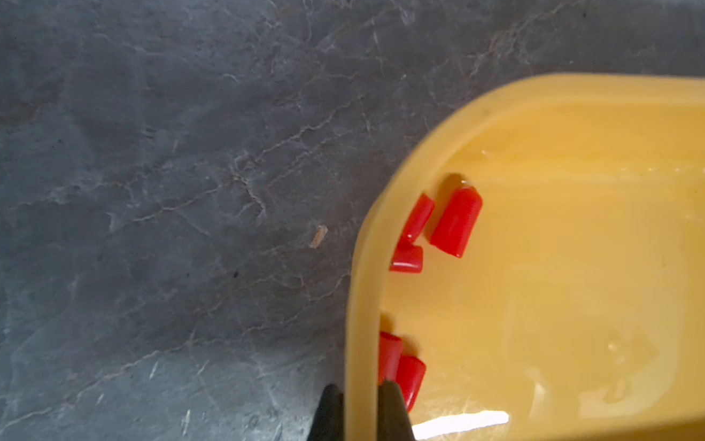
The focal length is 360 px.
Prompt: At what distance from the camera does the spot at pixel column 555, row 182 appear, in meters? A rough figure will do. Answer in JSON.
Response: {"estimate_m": 0.15}

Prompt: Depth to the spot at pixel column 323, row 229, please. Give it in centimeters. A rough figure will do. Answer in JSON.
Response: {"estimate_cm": 13}

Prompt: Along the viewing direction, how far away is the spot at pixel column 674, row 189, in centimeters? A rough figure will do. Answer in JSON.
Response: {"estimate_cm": 16}

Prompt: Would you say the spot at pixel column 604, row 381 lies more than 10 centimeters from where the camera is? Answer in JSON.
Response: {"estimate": true}

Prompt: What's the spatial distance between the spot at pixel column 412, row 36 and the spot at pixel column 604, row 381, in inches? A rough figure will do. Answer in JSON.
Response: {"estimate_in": 6}

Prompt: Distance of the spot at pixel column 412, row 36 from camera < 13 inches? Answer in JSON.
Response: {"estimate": true}

